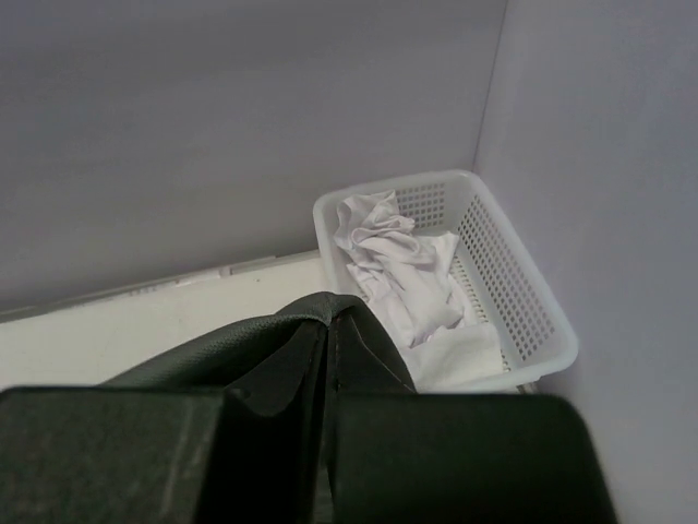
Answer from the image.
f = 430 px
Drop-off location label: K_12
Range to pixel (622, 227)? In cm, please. 38.9
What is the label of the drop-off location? K_12
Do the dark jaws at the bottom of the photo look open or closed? Closed, or nearly closed
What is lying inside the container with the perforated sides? Crumpled white cloth
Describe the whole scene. A white plastic basket with perforated sides sits in a corner between plain greyish walls, holding some crumpled white cloth. The surface beside it is pale and mostly bare. Dark gripper jaws fill the bottom of the view, with dark grey-green material at their tips.
